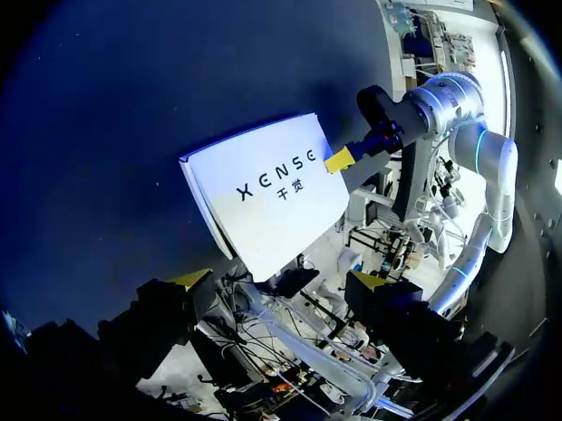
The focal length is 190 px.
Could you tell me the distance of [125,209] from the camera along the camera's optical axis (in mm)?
167

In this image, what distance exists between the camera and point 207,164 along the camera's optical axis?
0.176 meters

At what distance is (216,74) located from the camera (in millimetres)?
180

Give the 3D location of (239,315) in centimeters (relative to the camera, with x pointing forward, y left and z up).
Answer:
(110.3, 26.9, -69.2)

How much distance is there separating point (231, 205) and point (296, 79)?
22.9 cm

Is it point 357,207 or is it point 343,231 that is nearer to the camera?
point 357,207

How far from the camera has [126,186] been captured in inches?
6.36

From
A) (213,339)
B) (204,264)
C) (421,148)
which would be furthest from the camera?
(421,148)

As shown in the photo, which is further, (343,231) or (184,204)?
(343,231)

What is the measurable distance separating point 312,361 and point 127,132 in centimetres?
107.8

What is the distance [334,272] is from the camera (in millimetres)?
2589

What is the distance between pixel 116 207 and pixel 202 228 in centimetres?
12.2

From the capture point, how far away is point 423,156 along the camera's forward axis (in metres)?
1.223

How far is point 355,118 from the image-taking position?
1.298 feet

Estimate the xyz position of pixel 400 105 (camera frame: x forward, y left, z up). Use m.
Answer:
(0.208, -0.174, 0.152)

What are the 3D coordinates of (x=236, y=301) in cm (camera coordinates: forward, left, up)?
(113.1, 29.2, -59.5)

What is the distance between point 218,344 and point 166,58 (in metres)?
1.441

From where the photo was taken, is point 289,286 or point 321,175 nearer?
point 321,175

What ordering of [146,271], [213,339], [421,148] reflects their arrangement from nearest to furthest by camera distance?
[146,271] < [213,339] < [421,148]

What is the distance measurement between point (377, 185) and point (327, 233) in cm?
79.5

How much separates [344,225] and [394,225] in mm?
583

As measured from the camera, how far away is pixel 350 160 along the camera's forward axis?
9.14 inches

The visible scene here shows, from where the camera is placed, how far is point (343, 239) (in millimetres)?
2405
